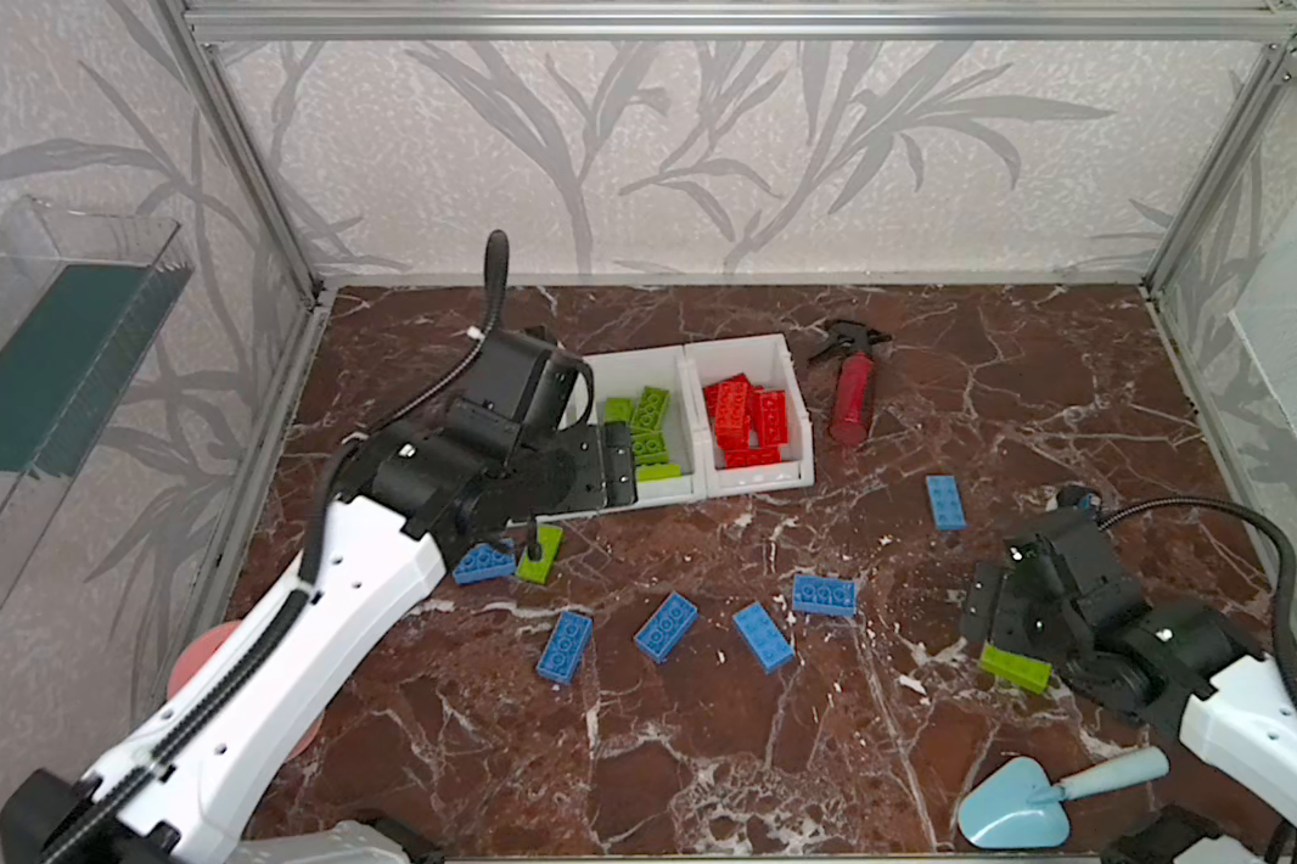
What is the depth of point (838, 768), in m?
0.832
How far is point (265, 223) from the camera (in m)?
1.137
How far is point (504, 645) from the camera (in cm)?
90.7
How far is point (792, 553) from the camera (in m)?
0.974
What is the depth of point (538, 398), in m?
0.583
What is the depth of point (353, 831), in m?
0.641
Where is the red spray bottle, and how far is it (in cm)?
(852, 420), 104.4 cm
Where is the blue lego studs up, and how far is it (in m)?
(767, 643), 0.893 m
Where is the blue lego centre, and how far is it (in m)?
(663, 630), 0.896 m
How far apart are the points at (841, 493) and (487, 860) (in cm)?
51.2
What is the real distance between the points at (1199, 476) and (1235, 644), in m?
0.546
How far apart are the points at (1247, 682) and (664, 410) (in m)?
0.659
